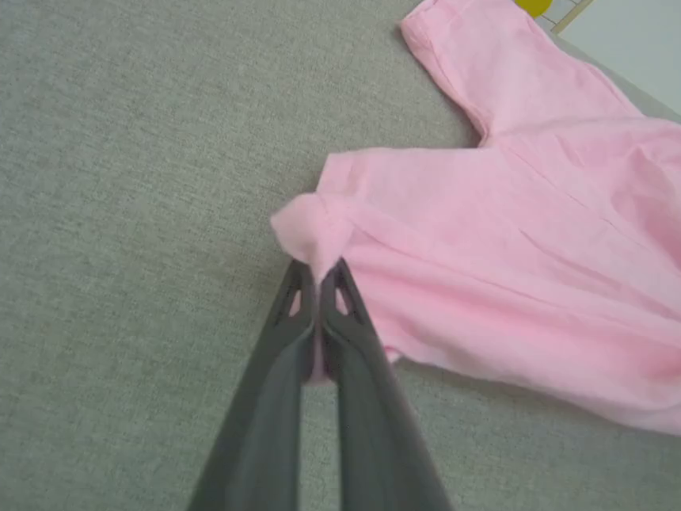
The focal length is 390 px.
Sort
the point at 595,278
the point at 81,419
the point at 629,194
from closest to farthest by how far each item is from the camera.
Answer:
the point at 81,419 < the point at 595,278 < the point at 629,194

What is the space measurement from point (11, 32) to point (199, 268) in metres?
0.130

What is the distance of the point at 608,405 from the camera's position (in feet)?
0.620

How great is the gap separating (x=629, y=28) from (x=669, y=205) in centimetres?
87.1

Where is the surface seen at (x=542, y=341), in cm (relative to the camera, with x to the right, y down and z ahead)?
(8.8, 3.8, 18.2)

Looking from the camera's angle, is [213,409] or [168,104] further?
[168,104]

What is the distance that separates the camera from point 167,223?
14.9 cm

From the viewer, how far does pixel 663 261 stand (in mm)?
255

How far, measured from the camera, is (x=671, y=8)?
83.4 centimetres

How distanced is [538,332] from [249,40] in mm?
196

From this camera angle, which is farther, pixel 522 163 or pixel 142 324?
pixel 522 163

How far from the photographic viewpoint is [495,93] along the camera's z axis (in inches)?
9.75

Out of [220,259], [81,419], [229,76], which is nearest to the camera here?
[81,419]

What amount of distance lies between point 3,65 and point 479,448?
26.0 cm

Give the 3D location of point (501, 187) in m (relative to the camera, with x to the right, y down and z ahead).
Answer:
(0.085, -0.037, 0.217)

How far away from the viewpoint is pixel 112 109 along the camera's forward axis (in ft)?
0.500

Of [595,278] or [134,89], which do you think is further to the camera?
[595,278]

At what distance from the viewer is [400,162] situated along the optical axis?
0.615 ft

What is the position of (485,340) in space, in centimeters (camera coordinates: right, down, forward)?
(5.9, 3.5, 16.9)

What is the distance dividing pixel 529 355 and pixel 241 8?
0.219 meters

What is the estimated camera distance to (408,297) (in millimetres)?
162

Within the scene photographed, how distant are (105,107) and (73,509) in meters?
0.147

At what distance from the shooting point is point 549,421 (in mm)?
200
